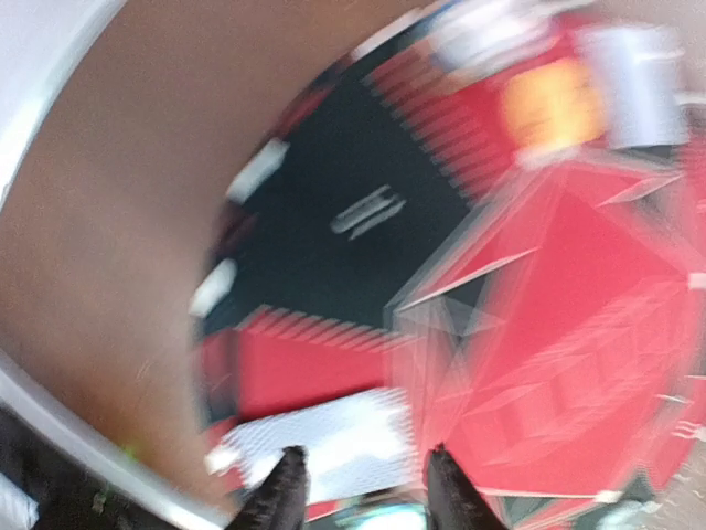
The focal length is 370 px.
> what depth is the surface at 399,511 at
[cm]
18 cm.
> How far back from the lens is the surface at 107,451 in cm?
17 cm.
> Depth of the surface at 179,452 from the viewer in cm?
18 cm.
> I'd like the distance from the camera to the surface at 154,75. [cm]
15 cm.
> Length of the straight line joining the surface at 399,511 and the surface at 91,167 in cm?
25 cm.
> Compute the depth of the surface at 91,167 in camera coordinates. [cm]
15 cm.
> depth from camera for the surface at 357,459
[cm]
19 cm.
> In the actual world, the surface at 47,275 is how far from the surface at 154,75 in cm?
12 cm.
